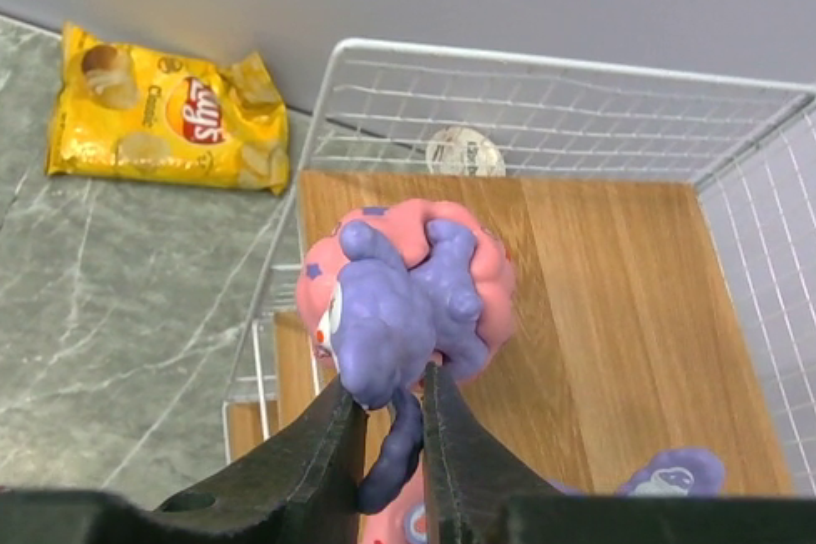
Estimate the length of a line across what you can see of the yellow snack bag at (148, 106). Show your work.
Actual span ≈ 22.2 cm
Edge pixels: (59, 99), (285, 117)
Span in pixels = √((285 − 59)² + (117 − 99)²) = 227 px
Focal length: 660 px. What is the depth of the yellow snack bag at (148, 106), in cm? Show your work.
Distance from the camera = focal length × actual span / span in pixels = 660 × 22.2 / 227 = 64.5 cm
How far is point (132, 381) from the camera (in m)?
0.595
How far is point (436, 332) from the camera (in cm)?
16.9
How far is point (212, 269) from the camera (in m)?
0.656
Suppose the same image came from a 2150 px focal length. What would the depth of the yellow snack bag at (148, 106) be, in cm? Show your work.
Distance from the camera = focal length × actual span / span in pixels = 2150 × 22.2 / 227 = 210.3 cm
